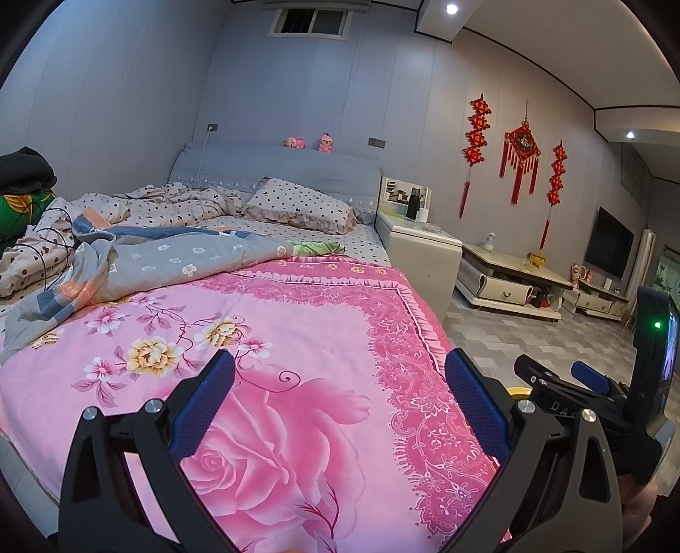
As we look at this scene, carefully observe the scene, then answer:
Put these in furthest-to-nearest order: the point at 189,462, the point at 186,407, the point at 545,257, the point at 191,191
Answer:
the point at 545,257 → the point at 191,191 → the point at 189,462 → the point at 186,407

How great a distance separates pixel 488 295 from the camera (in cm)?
200.2

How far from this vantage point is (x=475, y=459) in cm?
23.5

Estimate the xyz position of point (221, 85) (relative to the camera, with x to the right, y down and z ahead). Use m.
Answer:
(-1.286, -2.053, 2.030)

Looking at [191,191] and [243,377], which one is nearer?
[243,377]

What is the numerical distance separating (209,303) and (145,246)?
432 mm

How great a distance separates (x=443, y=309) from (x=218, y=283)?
51.69 inches

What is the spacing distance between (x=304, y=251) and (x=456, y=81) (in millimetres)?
2537

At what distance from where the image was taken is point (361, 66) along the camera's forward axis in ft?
6.493

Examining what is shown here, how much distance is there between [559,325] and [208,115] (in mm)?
4379

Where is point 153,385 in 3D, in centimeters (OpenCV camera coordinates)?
(-27.2, 15.8, 28.2)

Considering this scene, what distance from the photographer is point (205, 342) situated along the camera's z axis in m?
0.423

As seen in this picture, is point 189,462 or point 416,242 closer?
point 189,462

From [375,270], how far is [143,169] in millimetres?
2150

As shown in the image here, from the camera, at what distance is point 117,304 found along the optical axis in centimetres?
43.3

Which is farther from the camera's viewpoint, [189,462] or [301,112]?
[301,112]

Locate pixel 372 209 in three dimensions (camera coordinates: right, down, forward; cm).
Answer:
(25.3, -54.5, 209.3)

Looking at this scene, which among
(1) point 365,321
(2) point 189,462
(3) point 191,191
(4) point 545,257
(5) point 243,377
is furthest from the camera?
(4) point 545,257

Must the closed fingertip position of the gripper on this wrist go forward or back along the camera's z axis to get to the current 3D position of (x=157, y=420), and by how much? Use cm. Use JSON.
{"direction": "back", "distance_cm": 7.4}

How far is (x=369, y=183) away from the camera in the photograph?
2.118 metres

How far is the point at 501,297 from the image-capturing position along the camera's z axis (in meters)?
2.001

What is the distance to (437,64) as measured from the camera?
1908 millimetres

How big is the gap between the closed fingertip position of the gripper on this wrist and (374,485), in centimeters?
21.2

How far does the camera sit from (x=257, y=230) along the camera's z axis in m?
1.446

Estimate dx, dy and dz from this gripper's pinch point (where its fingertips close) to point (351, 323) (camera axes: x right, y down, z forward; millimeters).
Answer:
(22, 69, 436)

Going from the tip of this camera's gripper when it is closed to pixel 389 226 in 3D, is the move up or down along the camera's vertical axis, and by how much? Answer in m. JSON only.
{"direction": "up", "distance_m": 0.326}

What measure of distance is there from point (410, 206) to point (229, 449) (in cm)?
209.5
